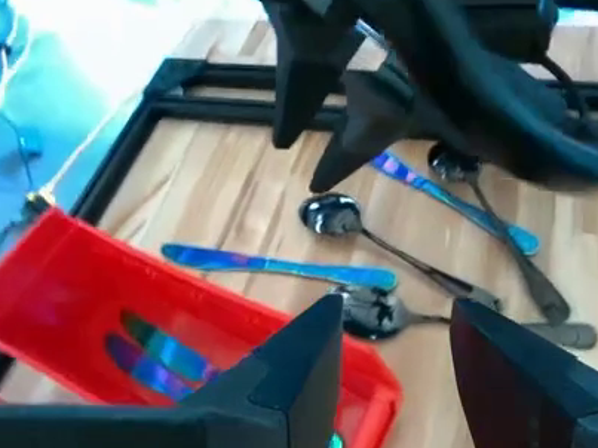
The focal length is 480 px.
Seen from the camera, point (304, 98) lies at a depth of 26 cm.
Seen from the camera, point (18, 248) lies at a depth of 38 cm.
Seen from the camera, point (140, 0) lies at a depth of 289 cm.
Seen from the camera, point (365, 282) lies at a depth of 40 cm.
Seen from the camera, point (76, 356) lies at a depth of 43 cm.
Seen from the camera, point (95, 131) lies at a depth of 228 cm.
